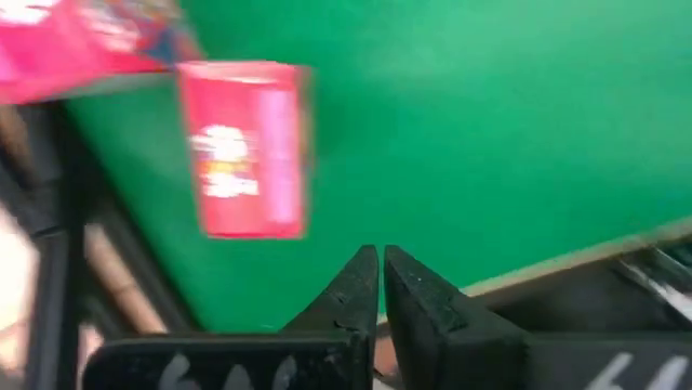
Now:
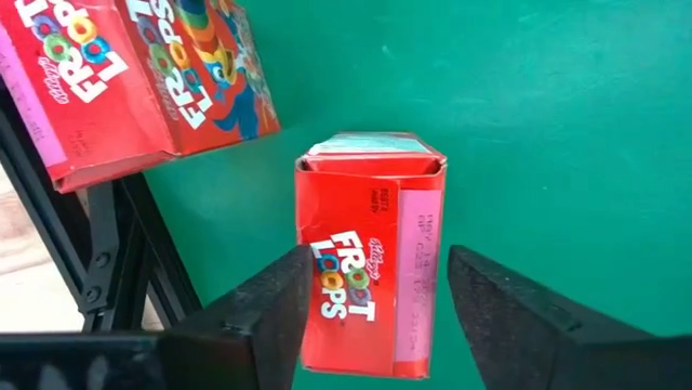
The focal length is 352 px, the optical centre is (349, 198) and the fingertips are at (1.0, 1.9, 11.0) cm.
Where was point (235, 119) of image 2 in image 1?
[164, 50]
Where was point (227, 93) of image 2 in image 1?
[149, 28]
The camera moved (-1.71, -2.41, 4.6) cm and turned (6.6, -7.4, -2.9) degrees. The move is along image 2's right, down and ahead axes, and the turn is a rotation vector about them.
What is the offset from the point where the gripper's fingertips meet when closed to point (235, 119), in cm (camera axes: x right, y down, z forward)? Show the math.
Same point in image 1: (164, 50)
Lens distortion: small, but the point shifts too little to triangulate reliably
Depth ≈ 15.0 cm
Right of the camera = (x - centre x) × depth / focal length = (235 - 349) × 15.0 / 352 = -4.9 cm
Down from the camera = (y - centre y) × depth / focal length = (119 - 198) × 15.0 / 352 = -3.4 cm
From the fingertips = (right, down, depth) - fingertips = (-4.9, -3.4, 15.0) - (1.0, 1.9, 11.0) = (-5.9, -5.3, 4.0) cm
Between the fingers? no
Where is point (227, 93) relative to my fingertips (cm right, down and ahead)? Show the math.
Same point in image 1: (149, 28)
Lens distortion: small, but the point shifts too little to triangulate reliably
Depth ≈ 14.9 cm
Right of the camera = (x - centre x) × depth / focal length = (227 - 349) × 14.9 / 352 = -5.2 cm
Down from the camera = (y - centre y) × depth / focal length = (93 - 198) × 14.9 / 352 = -4.4 cm
From the fingertips = (right, down, depth) - fingertips = (-5.2, -4.4, 14.9) - (1.0, 1.9, 11.0) = (-6.2, -6.3, 3.9) cm
Between the fingers? no
